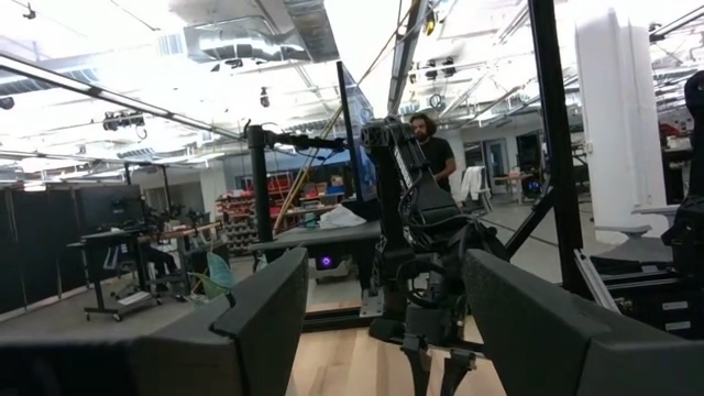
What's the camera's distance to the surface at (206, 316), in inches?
Roughly 2.6 inches.
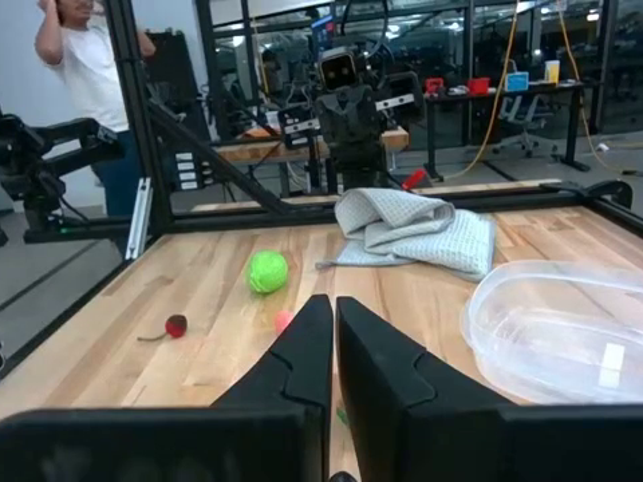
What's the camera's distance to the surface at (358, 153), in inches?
Roughly 27.6 inches.
